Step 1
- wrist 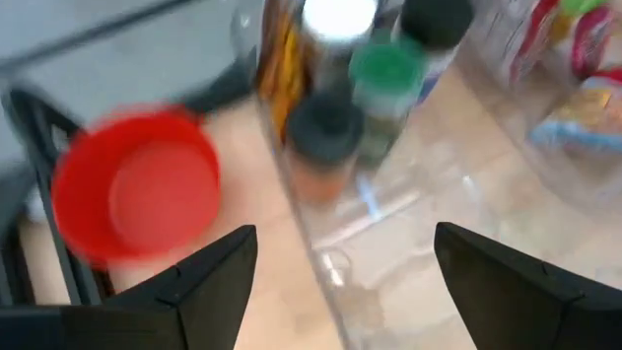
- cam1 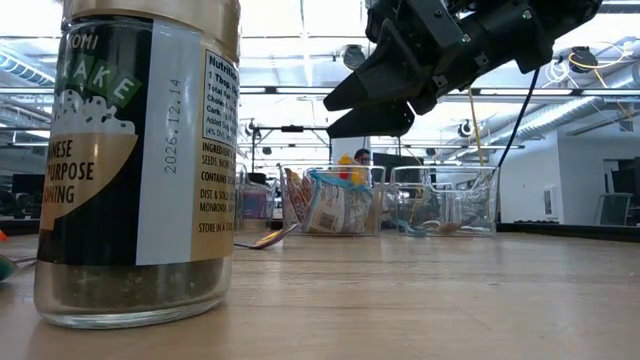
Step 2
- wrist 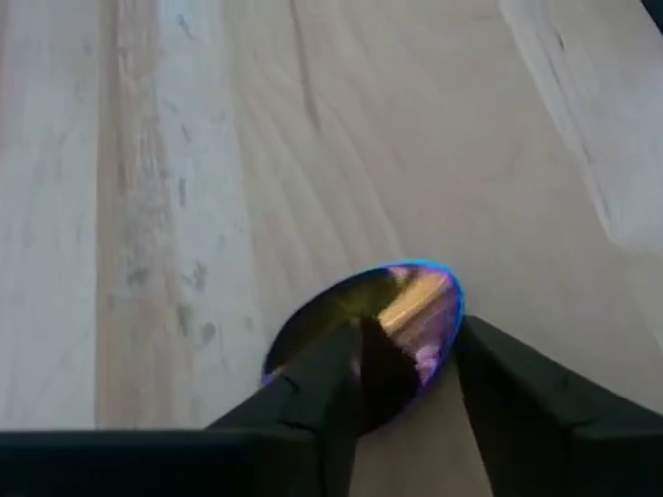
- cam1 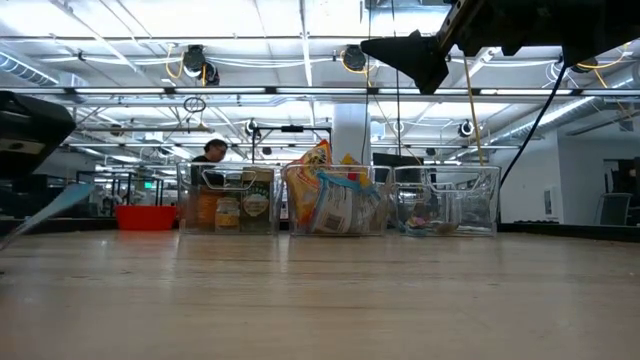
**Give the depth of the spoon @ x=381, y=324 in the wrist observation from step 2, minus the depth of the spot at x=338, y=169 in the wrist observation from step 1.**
-10.8 cm

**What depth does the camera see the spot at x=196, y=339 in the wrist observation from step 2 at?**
12.4 cm

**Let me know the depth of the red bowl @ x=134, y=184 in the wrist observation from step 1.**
27.5 cm

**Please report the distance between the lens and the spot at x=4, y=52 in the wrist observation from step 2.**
17.7 cm

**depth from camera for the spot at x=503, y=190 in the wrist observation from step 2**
12.5 cm

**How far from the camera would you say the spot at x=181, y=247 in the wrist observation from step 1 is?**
24.5 cm

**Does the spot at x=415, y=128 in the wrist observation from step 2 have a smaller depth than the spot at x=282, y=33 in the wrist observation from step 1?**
Yes

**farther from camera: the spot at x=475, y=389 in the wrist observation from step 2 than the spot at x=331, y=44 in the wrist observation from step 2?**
No

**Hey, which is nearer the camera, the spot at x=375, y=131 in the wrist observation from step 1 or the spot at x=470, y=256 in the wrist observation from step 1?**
The spot at x=470, y=256 in the wrist observation from step 1

